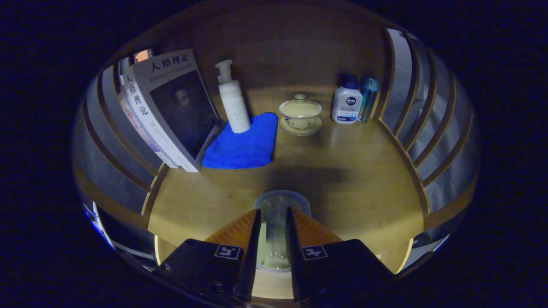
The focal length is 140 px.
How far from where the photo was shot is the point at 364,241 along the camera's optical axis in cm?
13.2

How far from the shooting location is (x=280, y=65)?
21.1 cm

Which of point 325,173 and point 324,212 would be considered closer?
point 324,212

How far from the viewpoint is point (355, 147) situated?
0.24m

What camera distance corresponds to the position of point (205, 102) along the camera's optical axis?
258mm

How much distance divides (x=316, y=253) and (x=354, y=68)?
33.7 centimetres

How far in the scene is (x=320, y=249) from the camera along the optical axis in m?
0.06

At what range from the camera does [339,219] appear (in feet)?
0.54

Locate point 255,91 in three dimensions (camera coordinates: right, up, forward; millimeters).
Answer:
(-46, 167, 264)

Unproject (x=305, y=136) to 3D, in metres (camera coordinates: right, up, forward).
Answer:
(0.056, 0.055, 0.278)

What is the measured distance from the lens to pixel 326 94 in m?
0.26

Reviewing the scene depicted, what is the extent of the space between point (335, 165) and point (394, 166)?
0.13 meters

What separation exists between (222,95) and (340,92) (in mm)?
229

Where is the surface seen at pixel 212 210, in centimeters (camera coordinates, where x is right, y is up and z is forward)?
(-10.2, -9.2, 19.1)

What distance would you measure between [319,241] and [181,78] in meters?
0.32

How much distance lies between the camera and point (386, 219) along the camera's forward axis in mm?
144

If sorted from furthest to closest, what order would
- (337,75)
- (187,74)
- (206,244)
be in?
(337,75), (187,74), (206,244)

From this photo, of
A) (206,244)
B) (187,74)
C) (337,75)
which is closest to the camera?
(206,244)

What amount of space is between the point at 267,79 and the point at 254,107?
85mm

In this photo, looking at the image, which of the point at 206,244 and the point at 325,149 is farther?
the point at 325,149

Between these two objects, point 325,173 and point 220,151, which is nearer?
point 325,173

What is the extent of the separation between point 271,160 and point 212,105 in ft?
0.71

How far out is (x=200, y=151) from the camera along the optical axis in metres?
0.25
